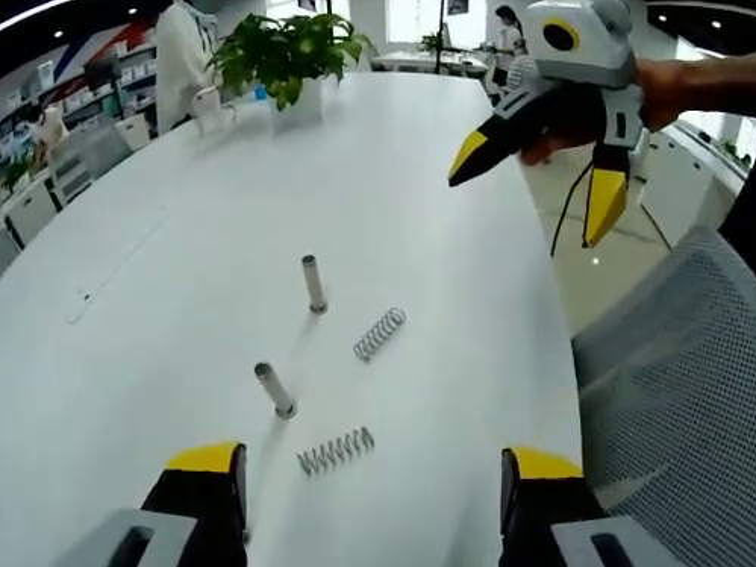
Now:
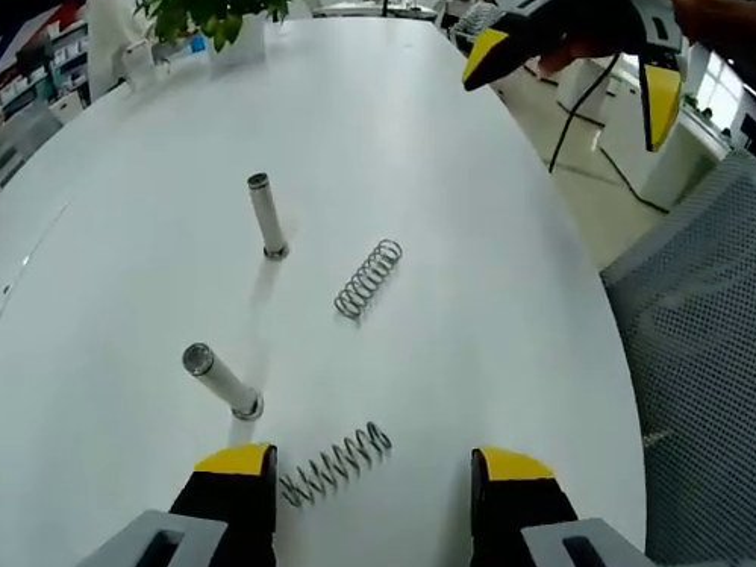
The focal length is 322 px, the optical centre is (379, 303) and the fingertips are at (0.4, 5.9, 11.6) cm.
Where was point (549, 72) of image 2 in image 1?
[531, 162]
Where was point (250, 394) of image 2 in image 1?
[289, 401]
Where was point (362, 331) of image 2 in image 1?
[372, 370]
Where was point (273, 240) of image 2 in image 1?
[317, 300]
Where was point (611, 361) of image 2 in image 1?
[567, 413]
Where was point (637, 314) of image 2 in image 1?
[600, 374]
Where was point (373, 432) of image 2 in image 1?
[364, 433]
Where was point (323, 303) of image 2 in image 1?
[346, 348]
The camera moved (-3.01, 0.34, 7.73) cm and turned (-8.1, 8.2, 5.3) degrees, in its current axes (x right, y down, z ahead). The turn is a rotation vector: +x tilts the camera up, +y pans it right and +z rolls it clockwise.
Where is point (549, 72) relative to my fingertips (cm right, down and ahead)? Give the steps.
Match in image 1: (531, 162)
Lens distortion: too large to triangulate
Depth ≈ 15.5 cm
Right of the camera ≈ 11.7 cm
Down from the camera ≈ -16.0 cm
From the fingertips = (right, down, depth) - fingertips = (11.7, -16.0, 15.5) - (0.4, 5.9, 11.6) = (11.3, -21.9, 3.9) cm
Between the fingers? no
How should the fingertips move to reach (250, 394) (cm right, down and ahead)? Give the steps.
Match in image 1: (289, 401)
Lens distortion: small
With the camera's turn undone = (289, 401) rotated by (8.1, -8.2, -5.3) degrees = (249, 367)
Parallax in y = 367 - 394 = -27 px
Pixels from centre = 367 - 303 = 64 px
Depth = (focal length × move down - pixels from centre × move ahead) / parallax = (322 × 0.34 - 64 × 7.73) / (-27) = (109.48 - 494.72) / (-27) = -385.24 / (-27) = 14.3 cm
Right of the camera ≈ -6.3 cm
Down from the camera ≈ 4.4 cm
From the fingertips = (right, down, depth) - fingertips = (-6.3, 4.4, 14.3) - (0.4, 5.9, 11.6) = (-6.7, -1.5, 2.7) cm
Between the fingers? no
